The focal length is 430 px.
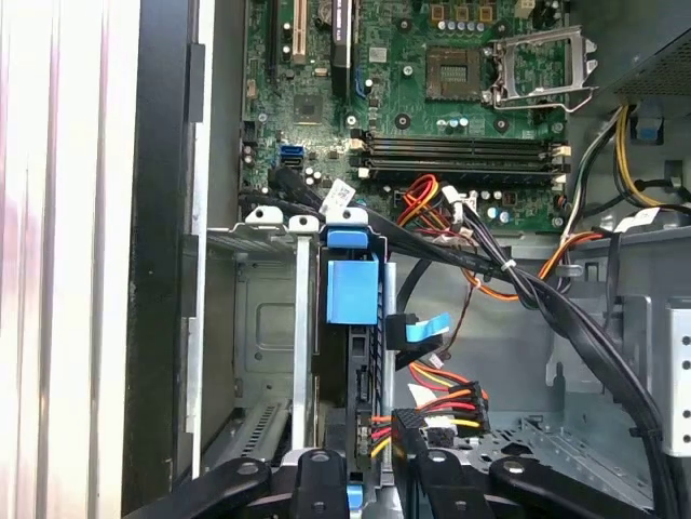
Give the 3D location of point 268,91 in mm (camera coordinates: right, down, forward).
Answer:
(-56, -130, 322)

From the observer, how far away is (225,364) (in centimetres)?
29.1

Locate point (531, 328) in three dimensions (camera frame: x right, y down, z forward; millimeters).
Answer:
(149, 51, 338)

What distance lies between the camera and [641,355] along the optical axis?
0.868 feet

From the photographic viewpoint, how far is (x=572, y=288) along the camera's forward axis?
0.295 m

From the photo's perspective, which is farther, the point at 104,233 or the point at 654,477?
the point at 104,233

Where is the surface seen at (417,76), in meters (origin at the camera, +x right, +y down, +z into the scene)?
(0.057, -0.143, 0.325)

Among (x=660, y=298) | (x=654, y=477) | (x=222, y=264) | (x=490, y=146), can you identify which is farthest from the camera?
(x=490, y=146)

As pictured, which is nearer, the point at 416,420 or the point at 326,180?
the point at 416,420

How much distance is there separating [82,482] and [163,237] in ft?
0.926

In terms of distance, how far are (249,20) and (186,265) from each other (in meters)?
0.248

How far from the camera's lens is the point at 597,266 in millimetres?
279

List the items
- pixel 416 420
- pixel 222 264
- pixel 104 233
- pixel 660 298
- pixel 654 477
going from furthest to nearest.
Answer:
pixel 104 233
pixel 222 264
pixel 660 298
pixel 654 477
pixel 416 420

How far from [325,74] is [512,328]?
9.59 inches

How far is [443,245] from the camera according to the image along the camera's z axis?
27.5 cm

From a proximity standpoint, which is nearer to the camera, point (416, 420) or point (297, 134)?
point (416, 420)

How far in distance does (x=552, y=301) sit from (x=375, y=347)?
12.6 centimetres

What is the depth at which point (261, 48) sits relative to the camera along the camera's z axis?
0.323m

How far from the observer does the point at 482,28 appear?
321 millimetres

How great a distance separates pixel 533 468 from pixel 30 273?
0.376 m

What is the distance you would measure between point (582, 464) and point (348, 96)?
0.276 metres

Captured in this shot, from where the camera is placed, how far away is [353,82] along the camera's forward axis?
11.98 inches

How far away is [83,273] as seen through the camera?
1.103 feet
